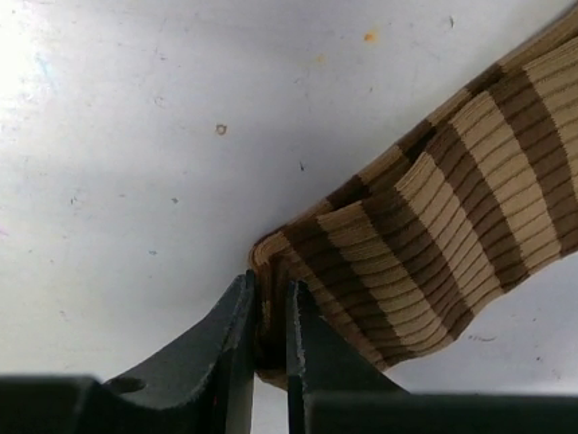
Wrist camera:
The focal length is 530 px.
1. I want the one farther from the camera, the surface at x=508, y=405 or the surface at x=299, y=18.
the surface at x=299, y=18
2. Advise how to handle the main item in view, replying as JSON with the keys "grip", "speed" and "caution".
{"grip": "pinch a fold of the fabric firmly between the fingertips", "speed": "moderate", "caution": "avoid snagging or overstretching the knit"}
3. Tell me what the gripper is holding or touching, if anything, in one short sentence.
It is gripping one end of a striped brown and tan piece of fabric.
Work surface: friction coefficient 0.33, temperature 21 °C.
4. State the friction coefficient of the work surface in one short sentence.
The work surface has a friction coefficient of 0.33.
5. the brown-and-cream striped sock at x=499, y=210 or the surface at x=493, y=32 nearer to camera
the surface at x=493, y=32
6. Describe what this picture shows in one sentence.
A black gripper pinches the end of a brown and tan striped knitted item, which looks like a sock, on a whitish surface marked with small specks.
